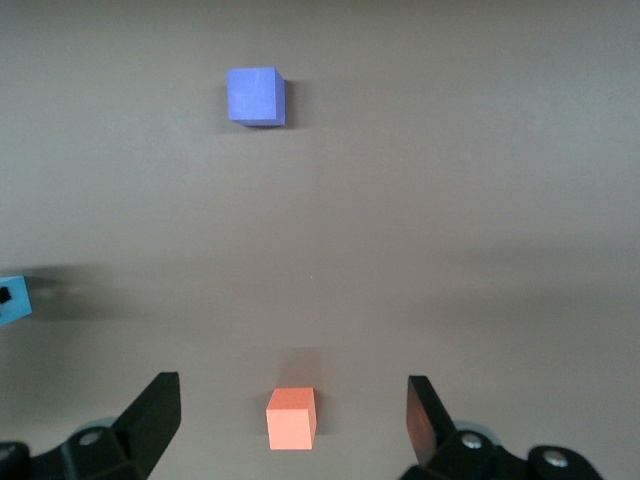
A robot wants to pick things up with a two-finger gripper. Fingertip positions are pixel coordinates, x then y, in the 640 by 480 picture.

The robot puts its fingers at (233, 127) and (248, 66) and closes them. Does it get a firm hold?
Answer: Yes

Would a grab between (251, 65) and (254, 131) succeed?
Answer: Yes

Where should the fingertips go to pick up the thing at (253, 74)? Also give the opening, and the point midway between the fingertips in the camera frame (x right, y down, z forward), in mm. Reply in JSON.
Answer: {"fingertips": [[252, 131], [261, 65]], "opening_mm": 82, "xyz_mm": [-85, -183, 496]}

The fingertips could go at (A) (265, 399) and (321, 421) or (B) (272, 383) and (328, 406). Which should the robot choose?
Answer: A

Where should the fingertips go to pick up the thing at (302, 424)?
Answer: [[264, 404], [320, 425]]

